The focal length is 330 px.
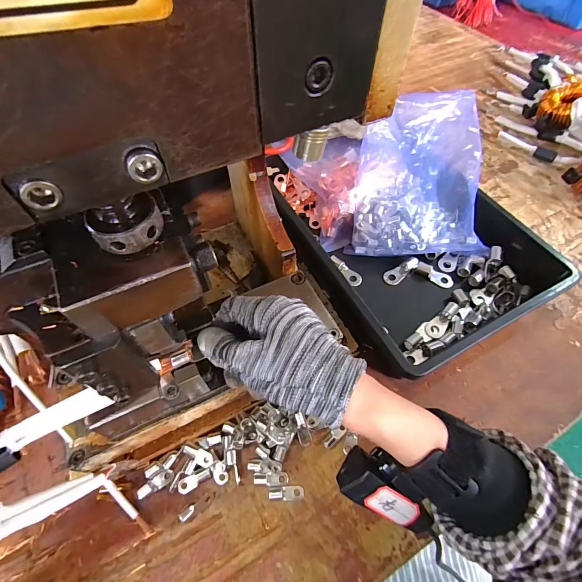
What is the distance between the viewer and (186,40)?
0.09 metres

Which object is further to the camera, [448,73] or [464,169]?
[448,73]

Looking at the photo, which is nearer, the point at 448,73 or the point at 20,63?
the point at 20,63

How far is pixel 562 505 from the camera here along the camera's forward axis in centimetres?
19.9

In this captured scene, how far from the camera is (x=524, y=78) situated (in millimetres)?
683

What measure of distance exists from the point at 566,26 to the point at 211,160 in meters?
1.24

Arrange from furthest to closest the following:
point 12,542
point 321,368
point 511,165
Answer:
point 511,165
point 12,542
point 321,368

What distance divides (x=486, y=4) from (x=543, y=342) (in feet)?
3.09

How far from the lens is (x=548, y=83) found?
23.90 inches

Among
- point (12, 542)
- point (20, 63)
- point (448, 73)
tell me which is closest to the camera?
point (20, 63)

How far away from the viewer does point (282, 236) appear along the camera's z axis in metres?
0.35

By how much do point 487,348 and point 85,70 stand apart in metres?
0.44

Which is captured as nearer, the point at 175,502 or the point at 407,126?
the point at 175,502

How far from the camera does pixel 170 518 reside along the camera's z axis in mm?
305

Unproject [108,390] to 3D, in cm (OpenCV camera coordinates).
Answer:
(-9.5, 5.2, 17.3)

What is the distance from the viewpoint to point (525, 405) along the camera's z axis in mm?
356

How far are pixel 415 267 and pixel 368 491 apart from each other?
0.29 metres

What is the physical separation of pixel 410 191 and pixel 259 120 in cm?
38.8

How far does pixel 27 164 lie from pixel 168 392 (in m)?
0.18

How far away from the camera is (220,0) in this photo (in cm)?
8.7

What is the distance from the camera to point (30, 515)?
8.02 inches

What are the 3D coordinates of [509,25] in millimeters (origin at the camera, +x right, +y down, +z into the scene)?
(569, -691, 872)

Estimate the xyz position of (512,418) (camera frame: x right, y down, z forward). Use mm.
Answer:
(230, 132, 348)
